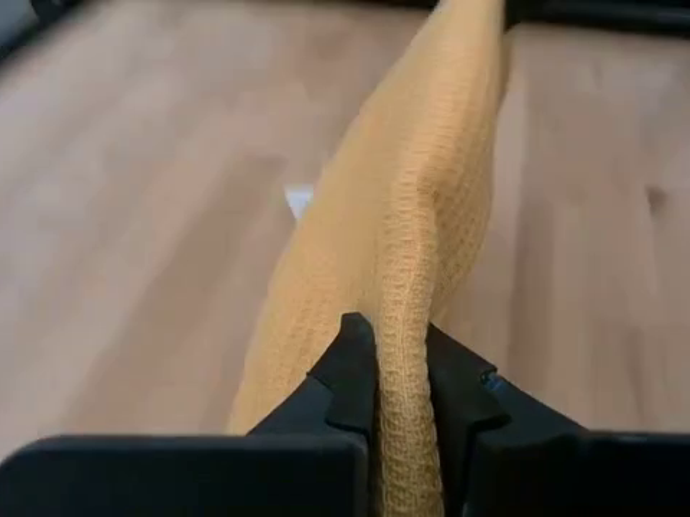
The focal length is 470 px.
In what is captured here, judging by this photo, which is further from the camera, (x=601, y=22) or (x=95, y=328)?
(x=601, y=22)

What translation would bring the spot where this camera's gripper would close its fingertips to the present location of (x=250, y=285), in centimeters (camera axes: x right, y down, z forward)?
(-7.7, -0.1, 22.8)

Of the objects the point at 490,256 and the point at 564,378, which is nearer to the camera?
the point at 564,378

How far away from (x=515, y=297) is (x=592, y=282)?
0.064m

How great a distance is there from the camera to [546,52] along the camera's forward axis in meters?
0.538

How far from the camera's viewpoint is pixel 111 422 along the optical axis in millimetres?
269

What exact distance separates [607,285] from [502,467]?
0.341m

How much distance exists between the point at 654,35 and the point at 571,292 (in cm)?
41.5

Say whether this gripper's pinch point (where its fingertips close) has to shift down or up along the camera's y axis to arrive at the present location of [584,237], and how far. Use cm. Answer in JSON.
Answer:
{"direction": "up", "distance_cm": 3.7}

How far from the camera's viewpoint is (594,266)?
13.87 inches

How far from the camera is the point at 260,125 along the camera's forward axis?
1.505 feet

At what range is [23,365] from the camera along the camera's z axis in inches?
11.43

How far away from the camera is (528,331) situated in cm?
31.6

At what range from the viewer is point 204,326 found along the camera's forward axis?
0.314 meters

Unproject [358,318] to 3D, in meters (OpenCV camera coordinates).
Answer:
(0.003, 0.013, 0.102)

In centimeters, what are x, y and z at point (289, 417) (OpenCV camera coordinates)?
(-0.7, 2.1, 6.2)

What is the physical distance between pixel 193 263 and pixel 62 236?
110 mm

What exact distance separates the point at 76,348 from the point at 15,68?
0.401m

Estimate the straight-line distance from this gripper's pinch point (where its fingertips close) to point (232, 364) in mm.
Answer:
210

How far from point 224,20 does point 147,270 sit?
16.12 inches

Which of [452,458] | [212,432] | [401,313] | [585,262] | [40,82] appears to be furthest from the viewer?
[40,82]

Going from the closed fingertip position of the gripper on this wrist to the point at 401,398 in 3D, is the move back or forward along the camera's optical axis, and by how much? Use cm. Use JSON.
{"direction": "back", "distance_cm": 3.0}

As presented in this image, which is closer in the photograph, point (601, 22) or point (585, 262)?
point (585, 262)

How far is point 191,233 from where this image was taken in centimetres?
36.7

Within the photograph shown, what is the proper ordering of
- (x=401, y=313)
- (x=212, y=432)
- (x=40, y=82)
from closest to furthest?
(x=401, y=313) < (x=212, y=432) < (x=40, y=82)

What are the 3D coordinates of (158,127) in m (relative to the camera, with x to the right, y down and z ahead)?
(-0.182, -0.129, 0.453)

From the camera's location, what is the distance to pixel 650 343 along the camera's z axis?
1.021 feet
